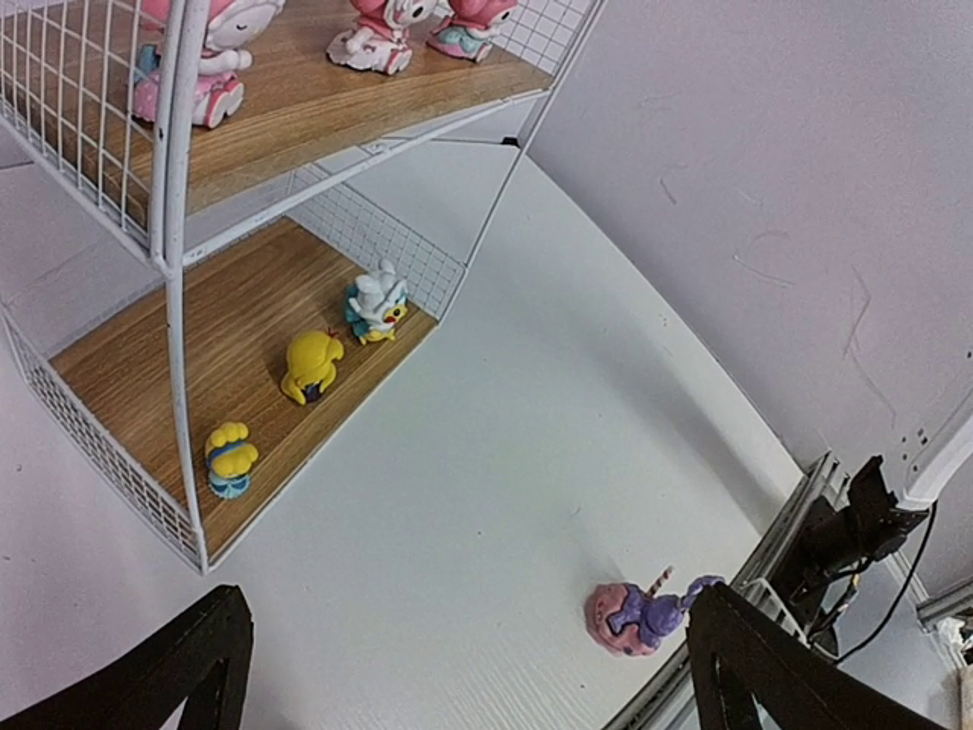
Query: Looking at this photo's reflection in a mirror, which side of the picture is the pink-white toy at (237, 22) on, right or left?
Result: Right
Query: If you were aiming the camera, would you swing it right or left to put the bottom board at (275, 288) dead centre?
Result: Left
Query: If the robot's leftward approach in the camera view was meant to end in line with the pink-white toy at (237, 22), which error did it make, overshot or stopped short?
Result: Stopped short
